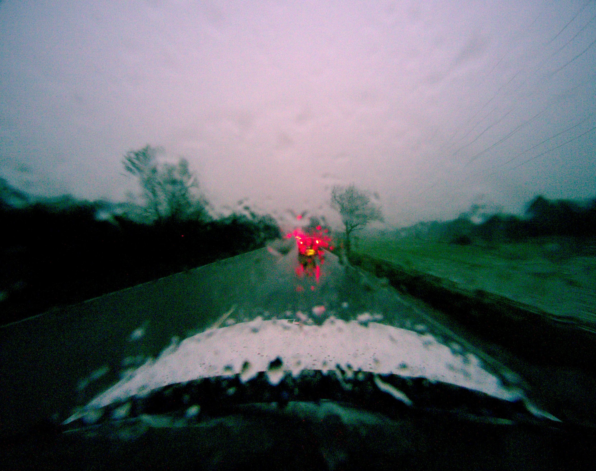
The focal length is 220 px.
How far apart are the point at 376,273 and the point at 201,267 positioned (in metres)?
8.68

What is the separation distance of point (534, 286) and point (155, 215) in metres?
36.1

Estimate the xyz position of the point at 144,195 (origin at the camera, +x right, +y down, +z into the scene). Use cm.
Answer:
(-1681, -411, 2371)

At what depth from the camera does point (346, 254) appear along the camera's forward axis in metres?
16.1

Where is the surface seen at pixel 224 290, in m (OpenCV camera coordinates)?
(-2.27, 1.62, 6.54)

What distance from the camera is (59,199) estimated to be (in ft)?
34.3

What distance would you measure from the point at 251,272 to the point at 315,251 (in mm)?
6649

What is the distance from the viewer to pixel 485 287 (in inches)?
710

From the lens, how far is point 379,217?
31780 mm

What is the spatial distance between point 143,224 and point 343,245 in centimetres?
2429

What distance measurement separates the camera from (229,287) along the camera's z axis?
6865mm

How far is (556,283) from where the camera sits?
19.5 meters

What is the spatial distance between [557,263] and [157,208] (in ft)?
168

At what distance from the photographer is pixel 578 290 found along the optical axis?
17257mm

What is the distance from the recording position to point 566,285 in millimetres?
18724

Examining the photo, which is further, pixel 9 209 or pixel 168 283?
pixel 9 209

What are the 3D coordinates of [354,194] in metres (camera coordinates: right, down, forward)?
(7.88, -5.86, 33.53)

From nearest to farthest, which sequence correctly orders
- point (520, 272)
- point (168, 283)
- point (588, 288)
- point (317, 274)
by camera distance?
point (168, 283) < point (317, 274) < point (588, 288) < point (520, 272)

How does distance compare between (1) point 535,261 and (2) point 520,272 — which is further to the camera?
(1) point 535,261

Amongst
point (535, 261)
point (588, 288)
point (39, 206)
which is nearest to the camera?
point (39, 206)

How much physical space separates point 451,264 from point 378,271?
2839 cm

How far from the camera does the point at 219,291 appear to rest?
6419 millimetres

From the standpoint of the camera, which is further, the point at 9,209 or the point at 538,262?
the point at 538,262
